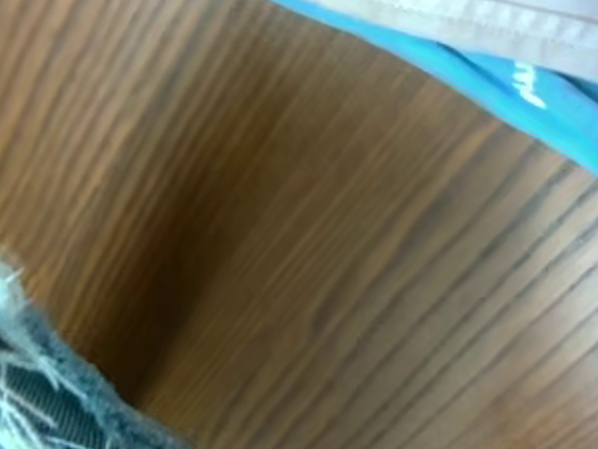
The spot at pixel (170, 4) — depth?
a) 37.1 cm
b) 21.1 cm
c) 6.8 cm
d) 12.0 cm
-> b) 21.1 cm
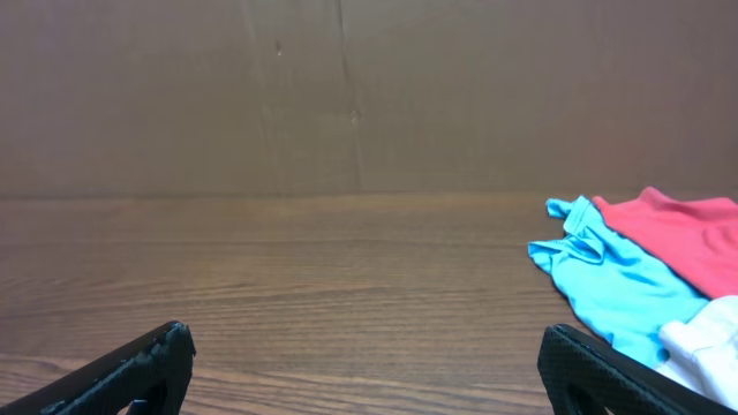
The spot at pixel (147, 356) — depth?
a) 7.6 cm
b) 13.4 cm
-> a) 7.6 cm
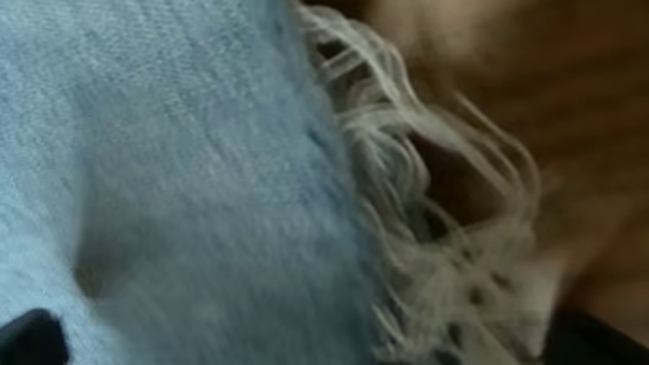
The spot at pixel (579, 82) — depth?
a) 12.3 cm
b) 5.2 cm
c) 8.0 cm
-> c) 8.0 cm
